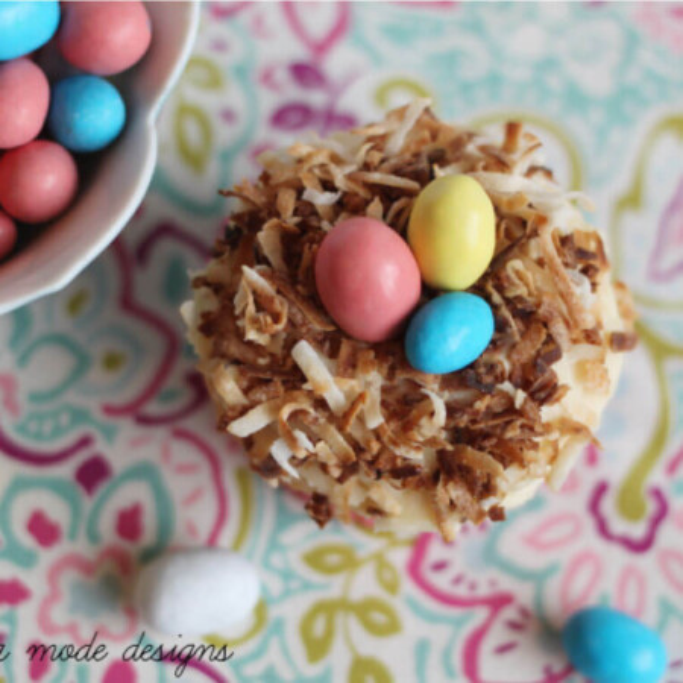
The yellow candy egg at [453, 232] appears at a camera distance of 22.3 cm.
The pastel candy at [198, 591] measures 1.5 cm across.
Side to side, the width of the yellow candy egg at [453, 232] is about 1.4 cm.
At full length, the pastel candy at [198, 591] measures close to 2.2 cm.
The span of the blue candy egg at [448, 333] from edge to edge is 1.1 cm.
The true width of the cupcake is 7.2 cm.
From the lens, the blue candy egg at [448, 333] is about 22.3 cm away.
